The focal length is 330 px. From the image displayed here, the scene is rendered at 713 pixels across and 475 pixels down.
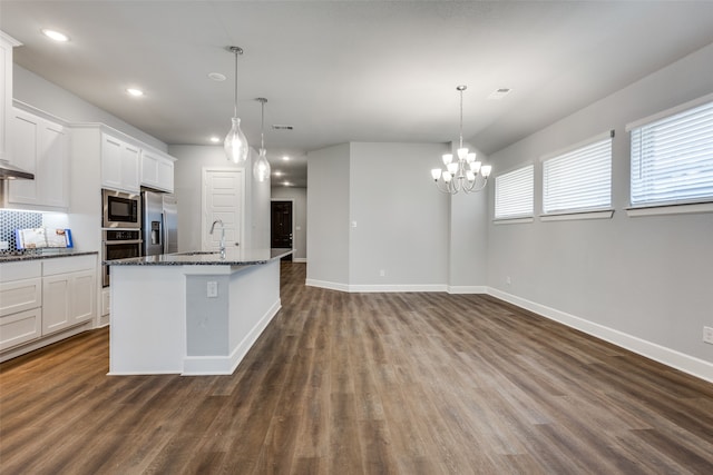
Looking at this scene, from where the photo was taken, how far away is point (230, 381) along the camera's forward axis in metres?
2.49

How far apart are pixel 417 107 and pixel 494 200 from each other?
2488 mm

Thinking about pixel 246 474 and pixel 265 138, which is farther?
pixel 265 138

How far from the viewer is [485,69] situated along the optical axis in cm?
331

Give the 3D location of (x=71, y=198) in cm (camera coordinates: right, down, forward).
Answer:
(-327, -45, 377)

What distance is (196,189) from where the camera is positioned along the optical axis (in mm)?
6219

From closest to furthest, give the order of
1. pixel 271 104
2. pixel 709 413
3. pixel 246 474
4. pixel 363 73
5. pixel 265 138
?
1. pixel 246 474
2. pixel 709 413
3. pixel 363 73
4. pixel 271 104
5. pixel 265 138

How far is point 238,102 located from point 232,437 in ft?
12.6

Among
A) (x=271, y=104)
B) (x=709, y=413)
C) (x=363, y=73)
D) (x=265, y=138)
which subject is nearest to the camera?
(x=709, y=413)

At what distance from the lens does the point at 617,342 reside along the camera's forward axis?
131 inches

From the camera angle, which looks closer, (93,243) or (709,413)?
(709,413)

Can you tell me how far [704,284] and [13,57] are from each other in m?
6.45

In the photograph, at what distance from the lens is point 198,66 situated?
329cm

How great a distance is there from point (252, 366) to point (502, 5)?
3395 mm

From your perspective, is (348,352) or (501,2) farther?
(348,352)

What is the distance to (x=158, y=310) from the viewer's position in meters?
2.62

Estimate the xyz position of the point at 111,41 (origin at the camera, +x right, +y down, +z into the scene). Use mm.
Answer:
(-2145, -1720, 2883)

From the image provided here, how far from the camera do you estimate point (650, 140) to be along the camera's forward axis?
3.09 m

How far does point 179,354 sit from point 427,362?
80.9 inches

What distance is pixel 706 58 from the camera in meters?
2.60

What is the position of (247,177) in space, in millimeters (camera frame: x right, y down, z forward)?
(-2097, -1161, 6344)

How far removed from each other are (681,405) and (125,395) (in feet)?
12.2

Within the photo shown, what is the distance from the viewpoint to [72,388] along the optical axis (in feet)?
7.74
